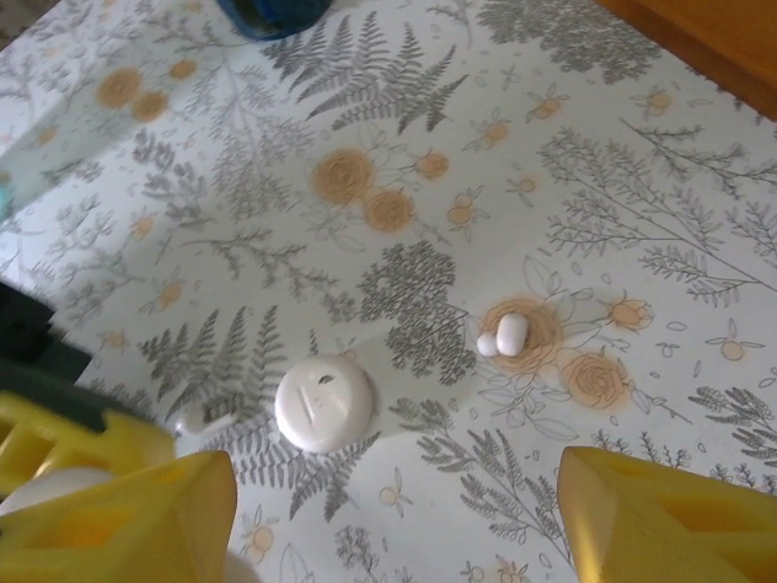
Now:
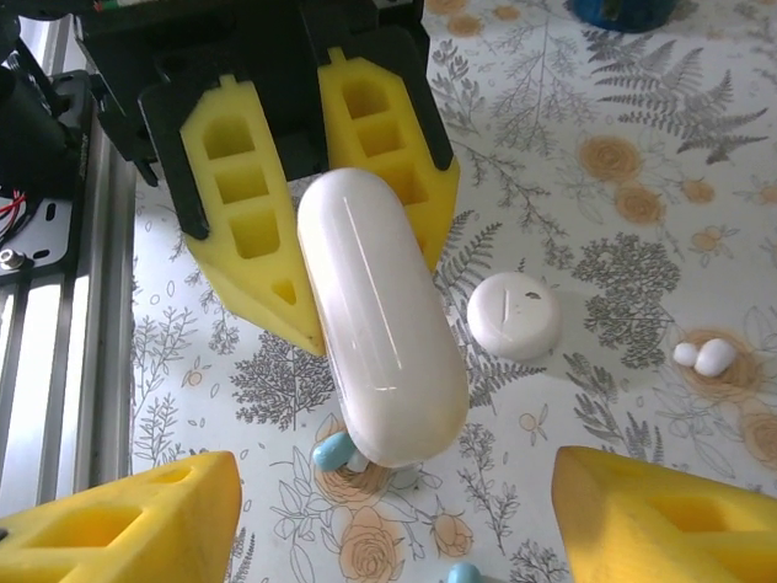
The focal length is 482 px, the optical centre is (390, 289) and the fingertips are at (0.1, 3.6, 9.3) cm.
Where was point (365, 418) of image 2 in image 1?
out of view
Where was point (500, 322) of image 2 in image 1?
[310, 426]
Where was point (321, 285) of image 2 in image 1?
out of view
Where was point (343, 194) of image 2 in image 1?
out of view
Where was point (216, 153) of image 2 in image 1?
out of view
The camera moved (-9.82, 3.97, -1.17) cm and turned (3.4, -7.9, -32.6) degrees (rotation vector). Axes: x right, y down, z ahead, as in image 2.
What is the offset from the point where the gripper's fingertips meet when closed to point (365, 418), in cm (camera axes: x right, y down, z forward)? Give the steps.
In image 1: out of view, so can't triangulate
Depth by eye: about 8.4 cm
Right of the camera = (x - centre x) * depth / focal length = (365 - 390) * 8.4 / 482 = -0.4 cm
Down from the camera = (y - centre y) * depth / focal length = (418 - 289) * 8.4 / 482 = 2.2 cm
Offset = (right, down, depth) - fingertips = (-0.4, 2.2, 8.4) - (0.1, 3.6, 9.3) = (-0.5, -1.4, -0.9) cm
Between the fingers? maybe
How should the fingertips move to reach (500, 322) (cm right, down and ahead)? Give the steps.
In image 1: (310, 426)
Lens distortion: small
With the camera's turn undone = (310, 426) rotated by (-3.4, 7.9, 32.6) degrees = (305, 406)
Shift in x = 305 - 500 = -195 px
Pixels from centre = 305 - 390 = -85 px
Depth = (focal length * move right - pixels from centre * move ahead) / shift = (482 * (-9.82) - (-85) * (-1.17)) / (-195) = (-4733.24 - 99.45) / (-195) = -4832.69 / (-195) = 24.8 cm
Right of the camera = (x - centre x) * depth / focal length = (500 - 390) * 24.8 / 482 = 5.7 cm
Down from the camera = (y - centre y) * depth / focal length = (322 - 289) * 24.8 / 482 = 1.7 cm
Offset = (right, down, depth) - fingertips = (5.7, 1.7, 24.8) - (0.1, 3.6, 9.3) = (5.6, -1.9, 15.5) cm
Between the fingers? no
